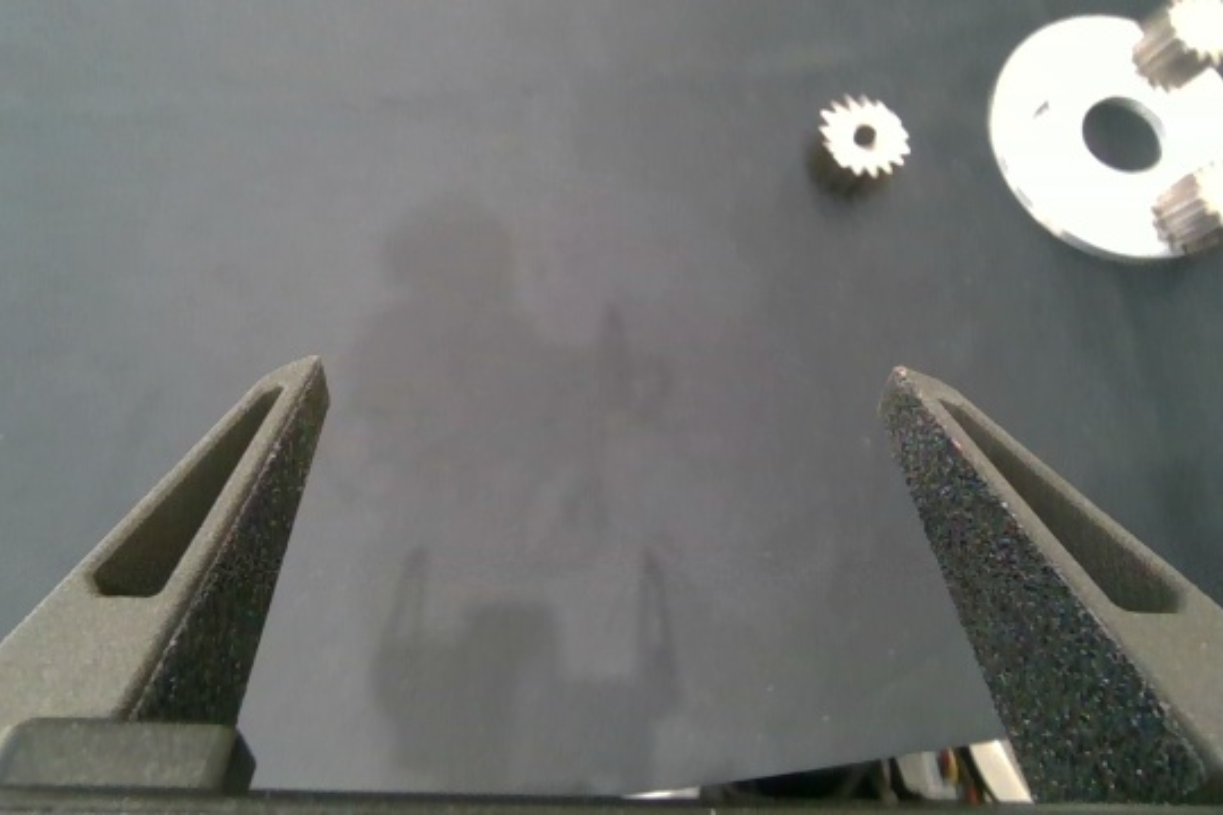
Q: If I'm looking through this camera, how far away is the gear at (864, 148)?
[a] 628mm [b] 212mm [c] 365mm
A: c
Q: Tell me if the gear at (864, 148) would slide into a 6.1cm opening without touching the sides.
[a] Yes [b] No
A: a
